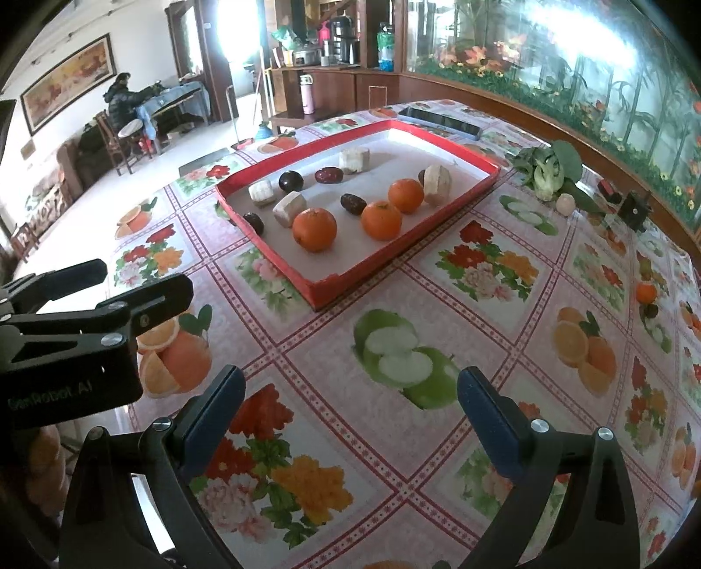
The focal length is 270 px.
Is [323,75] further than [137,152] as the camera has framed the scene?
No

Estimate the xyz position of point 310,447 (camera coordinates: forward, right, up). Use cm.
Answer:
(13.4, -2.2, -8.8)

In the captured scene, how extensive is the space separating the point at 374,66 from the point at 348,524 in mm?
1757

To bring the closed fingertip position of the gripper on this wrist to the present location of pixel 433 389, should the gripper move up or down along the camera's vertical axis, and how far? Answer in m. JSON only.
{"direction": "down", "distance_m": 0.025}

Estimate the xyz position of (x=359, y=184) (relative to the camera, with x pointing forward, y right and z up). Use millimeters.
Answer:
(287, 13, 122)

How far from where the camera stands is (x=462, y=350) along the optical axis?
0.171m

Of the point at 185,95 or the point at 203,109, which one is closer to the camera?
the point at 185,95

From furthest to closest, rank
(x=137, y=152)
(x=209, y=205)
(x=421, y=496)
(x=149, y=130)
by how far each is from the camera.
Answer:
1. (x=137, y=152)
2. (x=149, y=130)
3. (x=209, y=205)
4. (x=421, y=496)

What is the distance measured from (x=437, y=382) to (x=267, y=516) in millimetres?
133

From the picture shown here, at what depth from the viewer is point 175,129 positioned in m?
2.717

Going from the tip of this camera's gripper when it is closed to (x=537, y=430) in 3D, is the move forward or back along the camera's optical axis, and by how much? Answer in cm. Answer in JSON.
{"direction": "back", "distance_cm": 7.0}

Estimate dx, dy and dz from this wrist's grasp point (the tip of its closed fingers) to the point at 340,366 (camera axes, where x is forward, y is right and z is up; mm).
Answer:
(38, -6, -11)

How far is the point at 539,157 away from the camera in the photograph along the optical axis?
0.292 meters

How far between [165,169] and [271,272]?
9.395ft

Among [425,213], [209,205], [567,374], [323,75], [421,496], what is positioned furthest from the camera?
[323,75]

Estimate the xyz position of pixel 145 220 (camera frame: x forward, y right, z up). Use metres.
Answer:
(0.270, -0.265, 0.094)

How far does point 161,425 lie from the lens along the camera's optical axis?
0.061 meters

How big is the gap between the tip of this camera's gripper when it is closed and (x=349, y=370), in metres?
0.039

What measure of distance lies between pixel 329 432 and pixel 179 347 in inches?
4.82

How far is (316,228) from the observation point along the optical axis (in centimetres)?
20.4

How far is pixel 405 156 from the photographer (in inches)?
13.03

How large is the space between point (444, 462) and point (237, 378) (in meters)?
0.124

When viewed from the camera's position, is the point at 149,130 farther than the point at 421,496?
Yes

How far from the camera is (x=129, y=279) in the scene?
208 millimetres

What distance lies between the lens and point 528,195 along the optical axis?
0.287 m

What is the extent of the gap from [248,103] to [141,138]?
1696 millimetres

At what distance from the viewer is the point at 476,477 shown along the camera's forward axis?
11.9 centimetres
